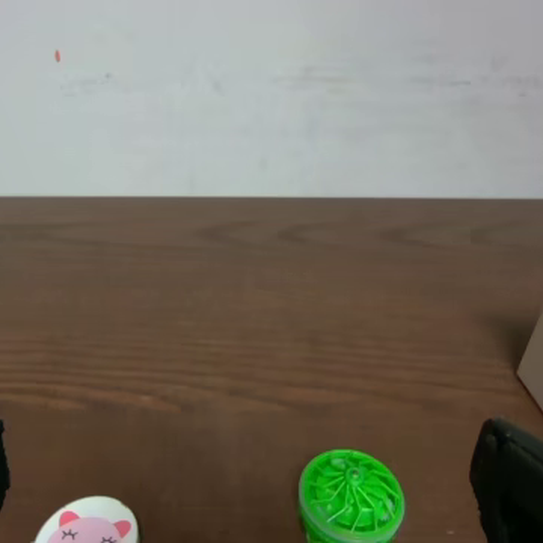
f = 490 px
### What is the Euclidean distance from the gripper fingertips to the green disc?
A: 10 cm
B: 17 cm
B

